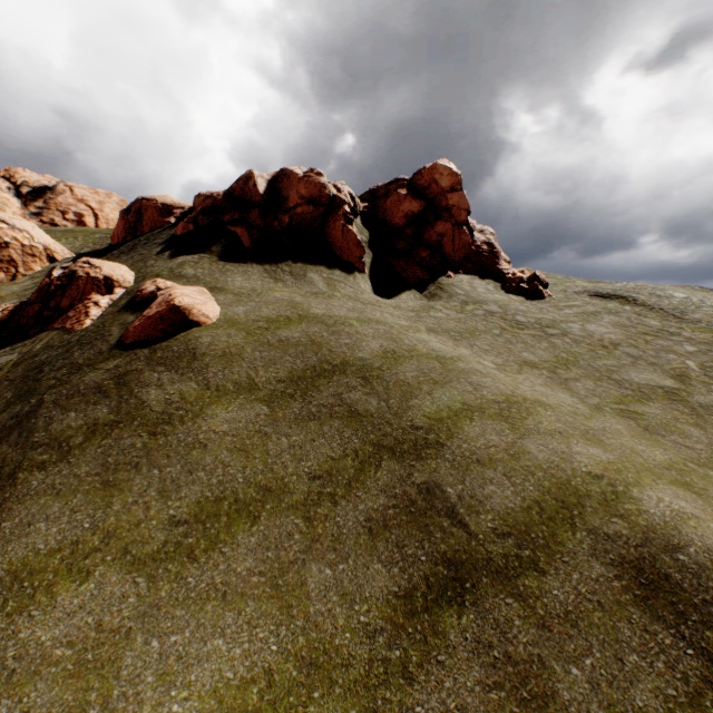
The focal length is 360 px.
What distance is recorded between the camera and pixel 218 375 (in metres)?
10.8

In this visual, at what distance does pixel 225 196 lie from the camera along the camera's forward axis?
21375 mm

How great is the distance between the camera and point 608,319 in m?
20.9

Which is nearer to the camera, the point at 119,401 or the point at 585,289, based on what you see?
the point at 119,401

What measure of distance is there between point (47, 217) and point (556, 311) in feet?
213

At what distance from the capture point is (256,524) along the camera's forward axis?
7.63 m

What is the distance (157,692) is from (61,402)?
26.4ft

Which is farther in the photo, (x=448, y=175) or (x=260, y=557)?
(x=448, y=175)

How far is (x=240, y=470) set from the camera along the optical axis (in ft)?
28.1

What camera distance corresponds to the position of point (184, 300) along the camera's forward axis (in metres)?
12.6

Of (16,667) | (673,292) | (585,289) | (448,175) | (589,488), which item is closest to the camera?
(16,667)

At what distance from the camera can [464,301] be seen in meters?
21.6

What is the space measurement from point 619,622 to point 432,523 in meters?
3.39

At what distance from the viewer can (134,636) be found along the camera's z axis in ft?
19.2

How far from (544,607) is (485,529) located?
152 centimetres

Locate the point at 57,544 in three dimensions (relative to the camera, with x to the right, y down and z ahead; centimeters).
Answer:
(-578, 362, 688)

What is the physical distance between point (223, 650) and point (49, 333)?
14572mm

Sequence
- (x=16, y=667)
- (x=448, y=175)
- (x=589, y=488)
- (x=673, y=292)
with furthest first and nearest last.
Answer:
(x=673, y=292) > (x=448, y=175) > (x=589, y=488) > (x=16, y=667)

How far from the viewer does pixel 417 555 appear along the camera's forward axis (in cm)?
714

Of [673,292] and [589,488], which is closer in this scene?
[589,488]

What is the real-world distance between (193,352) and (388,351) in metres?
6.49

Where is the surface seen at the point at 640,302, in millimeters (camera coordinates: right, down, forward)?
(31191, -5944, 39219)

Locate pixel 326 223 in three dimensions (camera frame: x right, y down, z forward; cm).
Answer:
(-173, -780, 2088)
